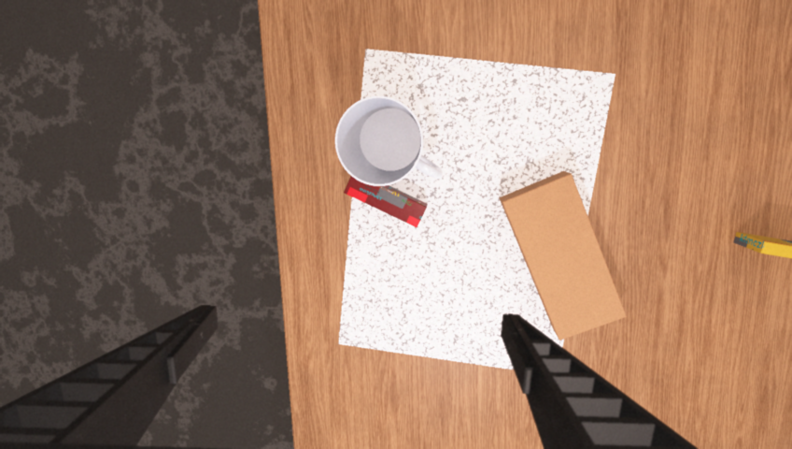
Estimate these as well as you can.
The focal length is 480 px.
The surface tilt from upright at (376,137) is 90 deg.
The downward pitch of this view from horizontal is 78 deg.
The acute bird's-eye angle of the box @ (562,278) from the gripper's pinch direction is 65 deg.
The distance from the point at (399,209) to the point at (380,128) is 9.3 centimeters.
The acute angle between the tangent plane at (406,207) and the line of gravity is 90 deg.
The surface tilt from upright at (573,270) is 90 deg.
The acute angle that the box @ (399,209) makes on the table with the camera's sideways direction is 25 deg.
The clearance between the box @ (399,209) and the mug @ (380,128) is 1.0 centimeters.
